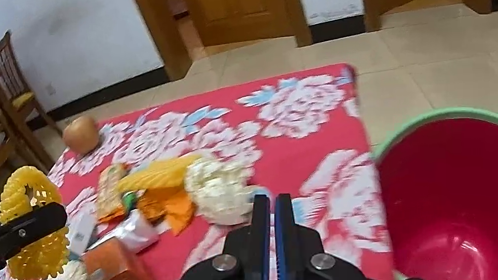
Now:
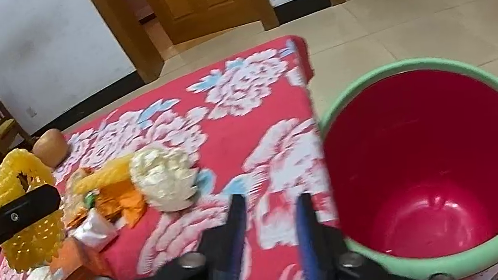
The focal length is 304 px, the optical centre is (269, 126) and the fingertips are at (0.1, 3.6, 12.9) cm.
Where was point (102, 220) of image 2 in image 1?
[145, 223]
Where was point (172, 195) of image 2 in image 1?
[230, 209]
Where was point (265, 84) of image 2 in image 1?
[322, 110]
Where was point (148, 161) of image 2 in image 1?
[207, 172]
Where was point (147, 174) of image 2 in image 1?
[204, 185]
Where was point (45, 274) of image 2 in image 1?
[74, 270]
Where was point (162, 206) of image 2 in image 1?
[215, 219]
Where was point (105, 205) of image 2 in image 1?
[148, 208]
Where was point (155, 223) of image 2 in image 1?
[203, 234]
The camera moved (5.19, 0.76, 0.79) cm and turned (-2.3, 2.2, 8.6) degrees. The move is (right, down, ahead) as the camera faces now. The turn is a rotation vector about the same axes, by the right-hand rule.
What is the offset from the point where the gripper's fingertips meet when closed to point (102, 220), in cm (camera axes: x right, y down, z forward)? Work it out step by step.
In image 1: (145, 223)
Lens distortion: too large to triangulate
Estimated depth ≈ 26.4 cm
Right of the camera ≈ -17.0 cm
Down from the camera ≈ 9.6 cm
From the fingertips = (right, down, depth) − fingertips = (-17.0, 9.6, 26.4) − (0.1, 3.6, 12.9) = (-17.1, 6.0, 13.5) cm
Between the fingers? no
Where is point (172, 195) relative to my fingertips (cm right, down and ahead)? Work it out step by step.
In image 1: (230, 209)
Lens distortion: too large to triangulate
Estimated depth ≈ 25.6 cm
Right of the camera ≈ -8.7 cm
Down from the camera ≈ 6.1 cm
From the fingertips = (right, down, depth) − fingertips = (-8.7, 6.1, 25.6) − (0.1, 3.6, 12.9) = (-8.8, 2.5, 12.7) cm
Between the fingers? no
